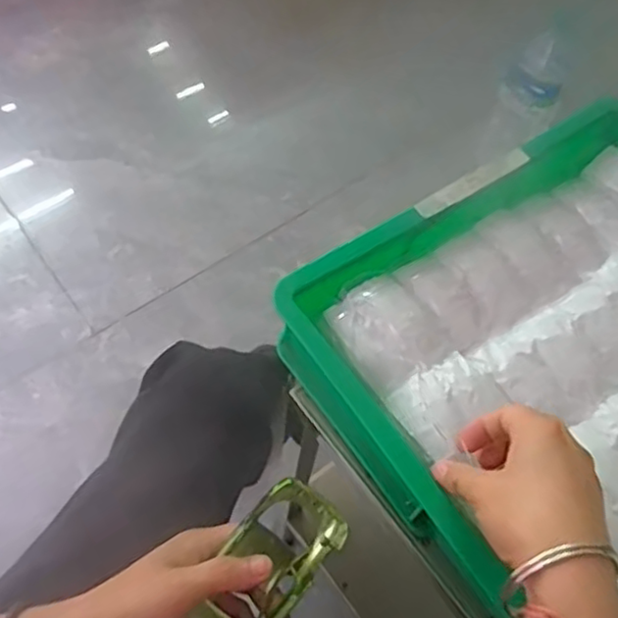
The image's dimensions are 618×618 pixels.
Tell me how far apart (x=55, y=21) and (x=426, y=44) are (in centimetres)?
83.3

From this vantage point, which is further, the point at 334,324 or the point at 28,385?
the point at 28,385

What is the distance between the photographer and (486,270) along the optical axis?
50.0 cm

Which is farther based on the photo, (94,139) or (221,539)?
(94,139)

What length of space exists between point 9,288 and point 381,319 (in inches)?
33.05

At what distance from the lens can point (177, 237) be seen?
1151 mm

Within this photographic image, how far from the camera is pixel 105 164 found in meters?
1.212

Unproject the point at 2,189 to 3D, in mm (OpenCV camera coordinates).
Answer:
(-553, -215, 1186)

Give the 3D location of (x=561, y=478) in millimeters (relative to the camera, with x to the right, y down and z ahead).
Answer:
(122, 81, 323)

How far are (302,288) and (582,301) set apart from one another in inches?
8.29

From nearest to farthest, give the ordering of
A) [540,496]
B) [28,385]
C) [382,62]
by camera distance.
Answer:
[540,496]
[28,385]
[382,62]

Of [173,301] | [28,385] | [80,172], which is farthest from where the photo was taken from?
[80,172]

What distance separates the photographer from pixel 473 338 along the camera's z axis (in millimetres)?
474

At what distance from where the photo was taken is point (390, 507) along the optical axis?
468mm

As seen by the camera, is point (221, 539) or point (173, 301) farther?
point (173, 301)

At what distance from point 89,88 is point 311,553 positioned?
3.760ft

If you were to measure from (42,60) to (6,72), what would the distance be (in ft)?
0.255

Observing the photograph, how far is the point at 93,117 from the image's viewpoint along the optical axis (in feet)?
4.126

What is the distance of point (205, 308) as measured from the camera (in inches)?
43.37

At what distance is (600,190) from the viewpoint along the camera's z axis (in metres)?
0.557

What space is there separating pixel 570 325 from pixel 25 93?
118.0 cm

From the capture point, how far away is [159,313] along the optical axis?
3.571 feet

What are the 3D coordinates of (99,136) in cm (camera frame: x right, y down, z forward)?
(-39.2, -32.3, 123.6)
